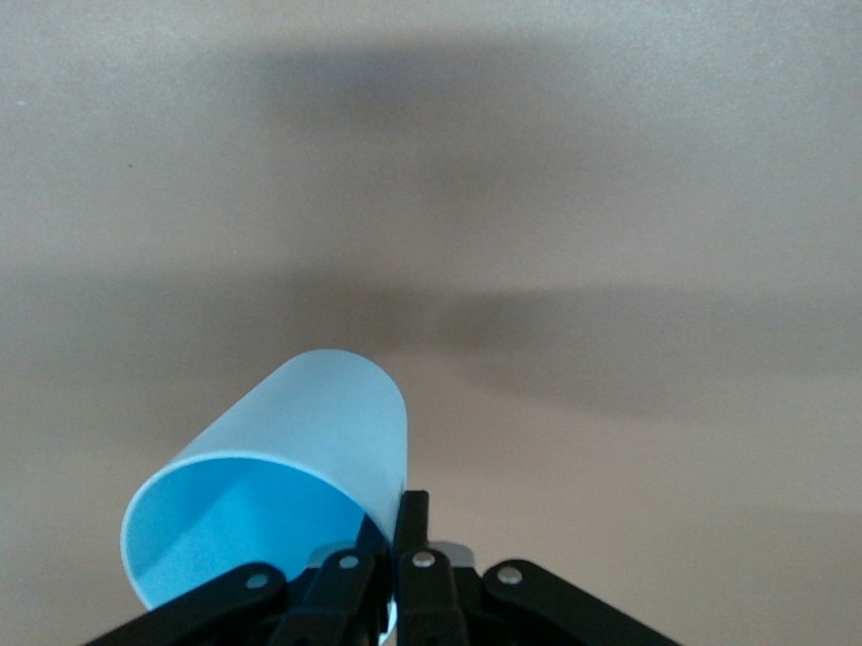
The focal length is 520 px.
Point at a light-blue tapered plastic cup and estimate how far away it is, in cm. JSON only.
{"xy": [279, 483], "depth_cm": 20.6}
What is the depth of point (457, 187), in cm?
23.8
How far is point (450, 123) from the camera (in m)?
0.226
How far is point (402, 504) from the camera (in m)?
0.149
